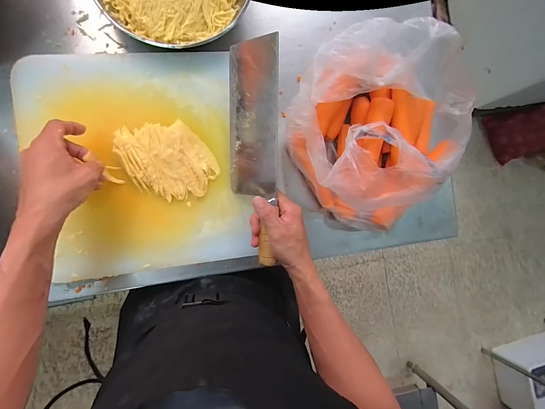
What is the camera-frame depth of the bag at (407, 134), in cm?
44.2
